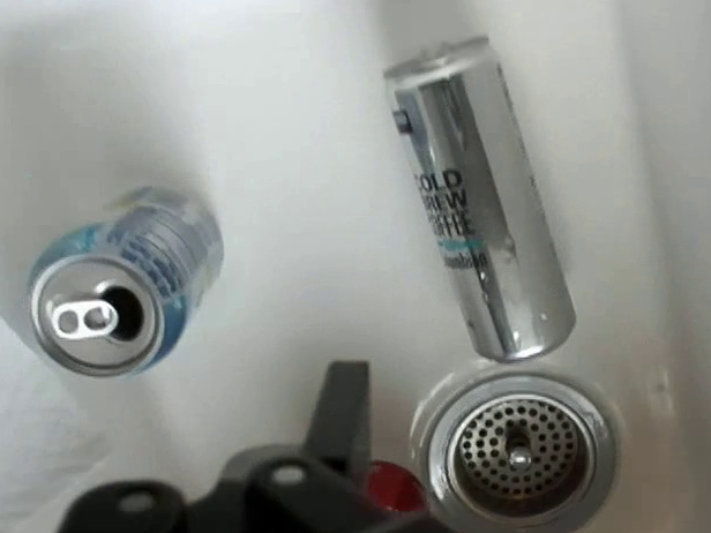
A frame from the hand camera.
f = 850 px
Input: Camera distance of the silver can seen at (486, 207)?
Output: ~0.403 m
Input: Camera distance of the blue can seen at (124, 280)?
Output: ~0.354 m
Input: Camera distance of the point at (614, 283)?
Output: ~0.450 m
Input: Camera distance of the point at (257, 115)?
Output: ~0.432 m
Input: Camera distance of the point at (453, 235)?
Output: ~0.409 m
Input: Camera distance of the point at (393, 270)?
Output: ~0.455 m
